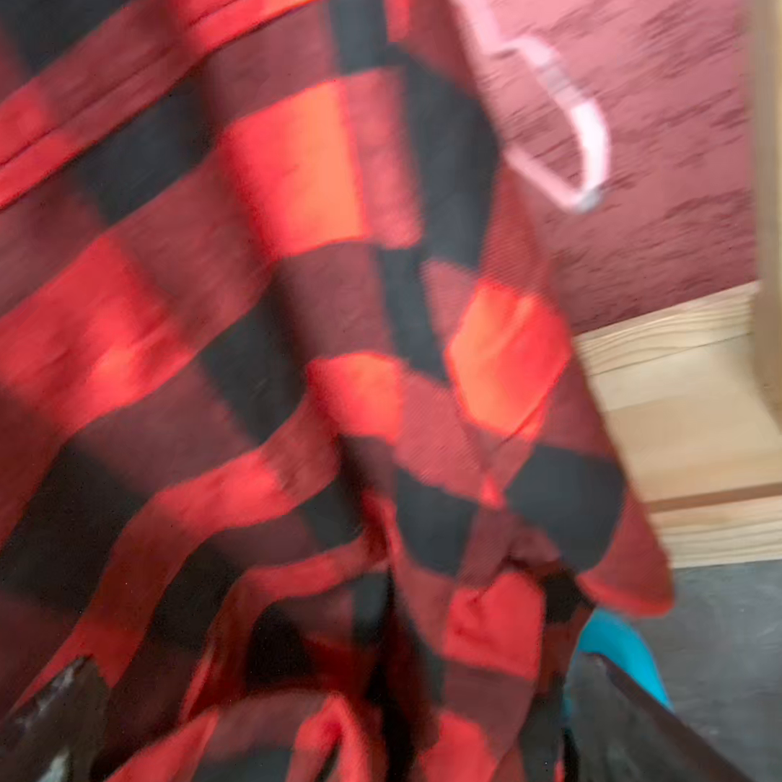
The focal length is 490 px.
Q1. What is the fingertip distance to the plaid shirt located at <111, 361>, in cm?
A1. 9.7

